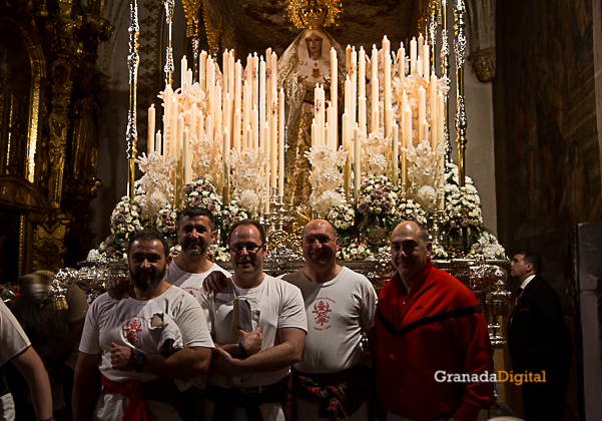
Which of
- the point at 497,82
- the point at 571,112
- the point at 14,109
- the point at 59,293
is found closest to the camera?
the point at 59,293

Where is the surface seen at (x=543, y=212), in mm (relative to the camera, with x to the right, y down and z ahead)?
(3077, 19, 6590)

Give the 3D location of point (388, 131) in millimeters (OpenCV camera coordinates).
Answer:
(850, -767, 5066)

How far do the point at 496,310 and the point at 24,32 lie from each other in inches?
267

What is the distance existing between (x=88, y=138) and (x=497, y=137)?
638 cm

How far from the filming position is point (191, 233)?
2.99 metres

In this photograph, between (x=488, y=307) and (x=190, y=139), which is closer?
(x=488, y=307)

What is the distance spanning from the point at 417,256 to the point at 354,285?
14.5 inches

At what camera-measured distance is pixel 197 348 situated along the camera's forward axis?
231 cm

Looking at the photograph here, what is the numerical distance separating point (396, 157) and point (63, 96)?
517 centimetres

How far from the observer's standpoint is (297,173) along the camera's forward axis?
6.16 meters

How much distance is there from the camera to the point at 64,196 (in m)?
7.68

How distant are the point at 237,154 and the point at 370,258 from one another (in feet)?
5.50

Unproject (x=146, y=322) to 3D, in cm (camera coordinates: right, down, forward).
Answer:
(-69, 50, 234)

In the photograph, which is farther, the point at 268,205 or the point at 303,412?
the point at 268,205

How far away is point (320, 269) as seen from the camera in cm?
279

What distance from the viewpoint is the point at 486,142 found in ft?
27.4

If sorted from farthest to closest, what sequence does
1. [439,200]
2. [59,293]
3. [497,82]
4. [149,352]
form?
[497,82] → [439,200] → [59,293] → [149,352]

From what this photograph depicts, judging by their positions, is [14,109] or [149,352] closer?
[149,352]

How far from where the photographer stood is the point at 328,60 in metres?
6.20

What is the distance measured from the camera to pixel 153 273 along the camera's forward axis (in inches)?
94.9

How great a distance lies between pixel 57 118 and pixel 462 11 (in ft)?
18.5

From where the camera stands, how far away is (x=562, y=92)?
606 centimetres
